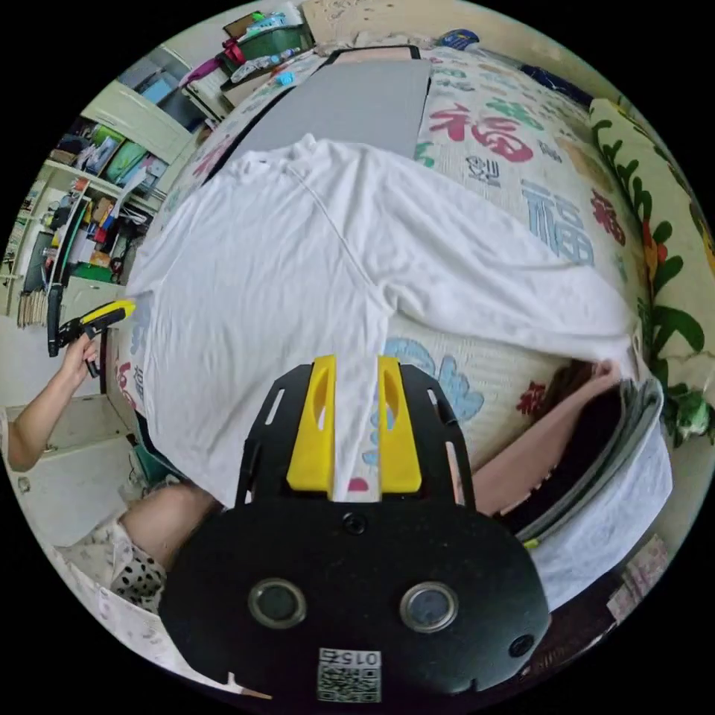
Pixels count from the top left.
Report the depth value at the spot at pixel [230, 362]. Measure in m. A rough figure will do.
0.30 m.
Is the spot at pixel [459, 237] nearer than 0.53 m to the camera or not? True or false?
True.
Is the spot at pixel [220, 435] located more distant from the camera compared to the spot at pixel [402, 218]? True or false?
True.
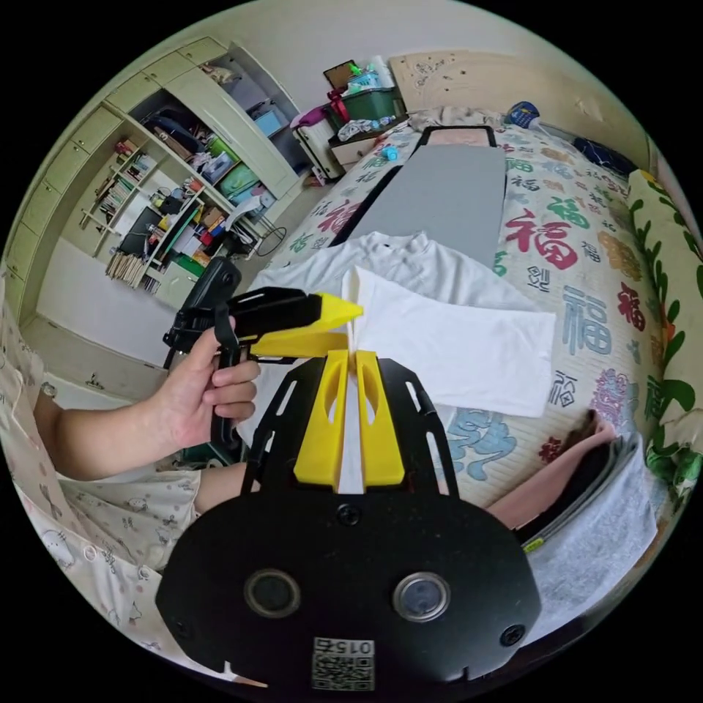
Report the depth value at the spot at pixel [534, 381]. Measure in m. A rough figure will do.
0.32 m.
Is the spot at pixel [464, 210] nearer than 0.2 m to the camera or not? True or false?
False.
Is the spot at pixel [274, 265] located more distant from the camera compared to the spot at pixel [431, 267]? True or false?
True.
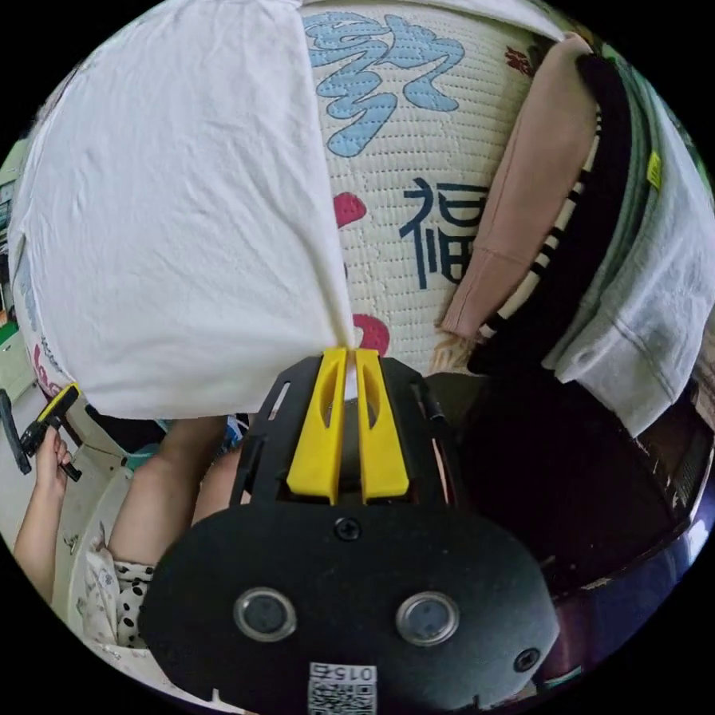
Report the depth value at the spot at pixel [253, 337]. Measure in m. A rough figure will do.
0.20 m.
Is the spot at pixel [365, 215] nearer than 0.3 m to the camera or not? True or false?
True.
